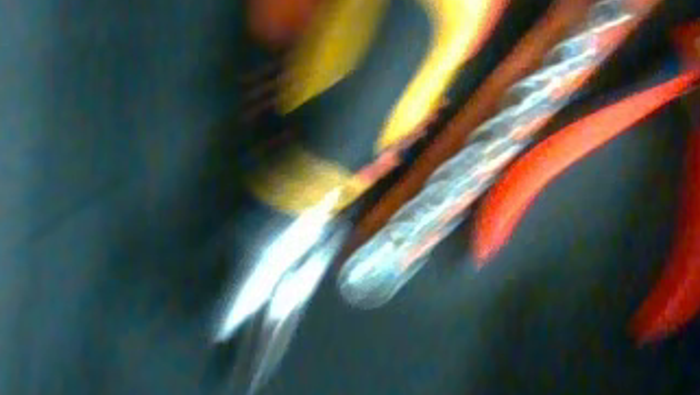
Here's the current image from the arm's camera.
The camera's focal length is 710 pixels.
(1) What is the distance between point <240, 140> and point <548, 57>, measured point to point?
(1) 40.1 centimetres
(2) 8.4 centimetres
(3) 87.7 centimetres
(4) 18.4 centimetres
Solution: 2
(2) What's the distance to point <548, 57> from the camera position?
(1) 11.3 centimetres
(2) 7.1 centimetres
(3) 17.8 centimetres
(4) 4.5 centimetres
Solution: 3
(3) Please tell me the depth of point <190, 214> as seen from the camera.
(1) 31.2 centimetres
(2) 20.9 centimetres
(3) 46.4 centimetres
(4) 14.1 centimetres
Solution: 2
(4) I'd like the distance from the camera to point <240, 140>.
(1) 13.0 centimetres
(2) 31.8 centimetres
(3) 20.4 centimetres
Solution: 3
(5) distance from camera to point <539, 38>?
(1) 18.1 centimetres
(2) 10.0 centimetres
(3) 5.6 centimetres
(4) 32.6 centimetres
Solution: 1
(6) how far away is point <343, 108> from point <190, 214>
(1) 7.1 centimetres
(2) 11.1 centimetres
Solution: 1
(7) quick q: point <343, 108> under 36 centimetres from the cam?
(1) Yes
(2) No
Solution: 1
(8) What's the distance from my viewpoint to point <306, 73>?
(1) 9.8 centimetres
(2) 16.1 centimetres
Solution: 2
